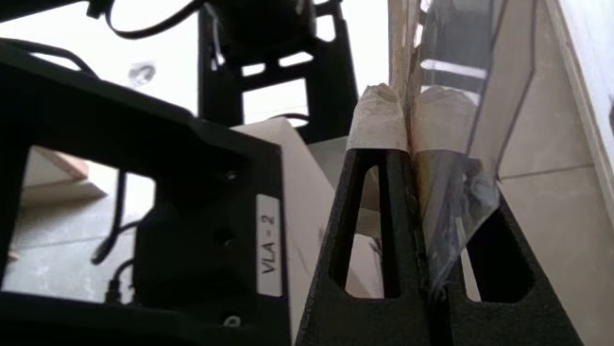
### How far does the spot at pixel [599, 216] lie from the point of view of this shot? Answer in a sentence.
Relative to the camera, the spot at pixel [599, 216] sits at a depth of 51.8 in.

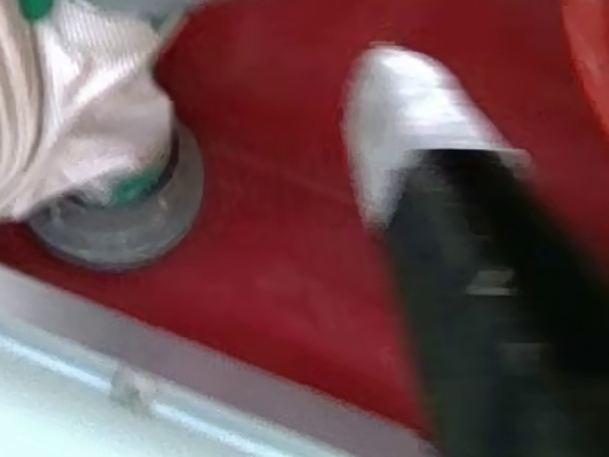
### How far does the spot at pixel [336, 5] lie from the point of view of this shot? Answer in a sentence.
Relative to the camera, the spot at pixel [336, 5] sits at a depth of 17.7 in.

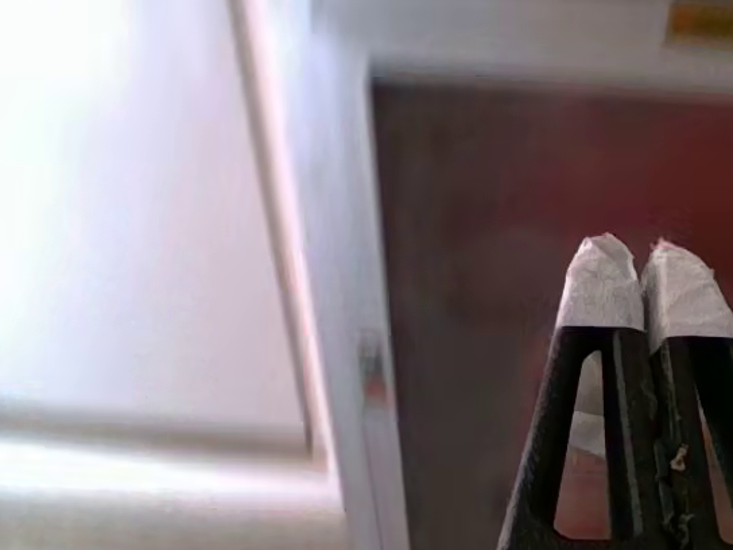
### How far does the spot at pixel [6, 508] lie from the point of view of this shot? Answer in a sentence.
Relative to the camera, the spot at pixel [6, 508] sits at a depth of 60.7 in.

